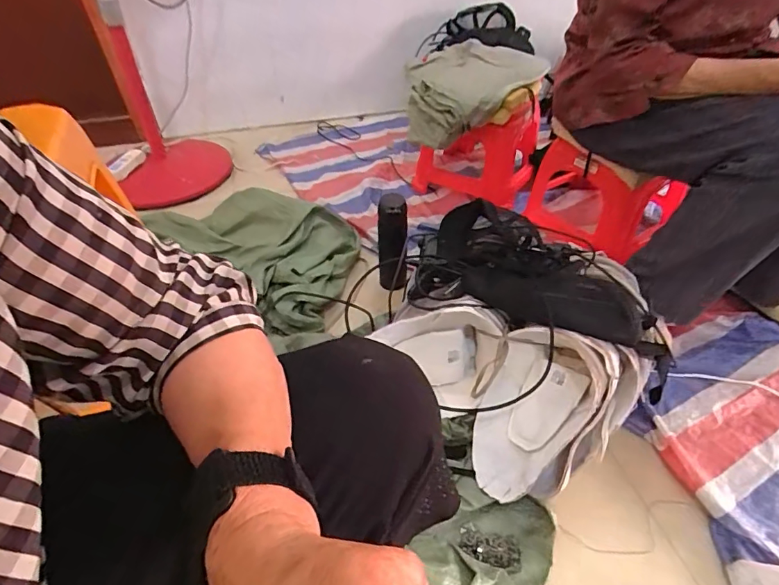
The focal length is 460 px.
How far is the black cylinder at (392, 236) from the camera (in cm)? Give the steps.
Endpoints: (392, 193), (392, 291)
Actual span ≈ 22.1 cm
Apparent span = 291 - 193 = 98 px
Distance = focal length · actual span / apparent span = 460 · 22.1 / 98 = 103.7 cm
